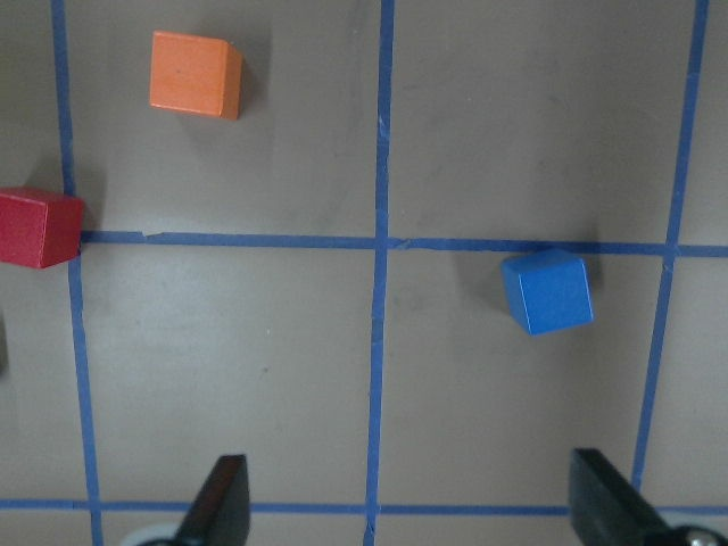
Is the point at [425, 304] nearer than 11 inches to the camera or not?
no
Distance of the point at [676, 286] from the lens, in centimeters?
44.0
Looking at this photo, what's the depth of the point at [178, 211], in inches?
16.4
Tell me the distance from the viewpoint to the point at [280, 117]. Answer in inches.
16.0
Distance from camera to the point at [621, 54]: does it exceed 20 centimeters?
yes
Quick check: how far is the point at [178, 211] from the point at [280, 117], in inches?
4.3
